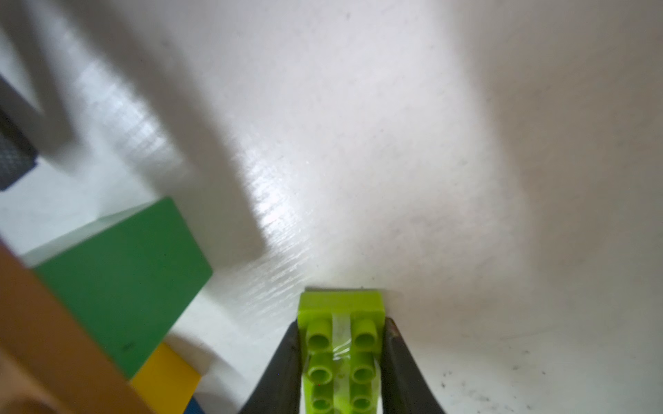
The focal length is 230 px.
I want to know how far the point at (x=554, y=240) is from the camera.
Close to 8.6 cm.

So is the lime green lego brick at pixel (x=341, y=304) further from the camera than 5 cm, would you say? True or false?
True

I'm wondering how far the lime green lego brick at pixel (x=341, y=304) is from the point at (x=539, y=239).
The distance is about 7.6 cm.

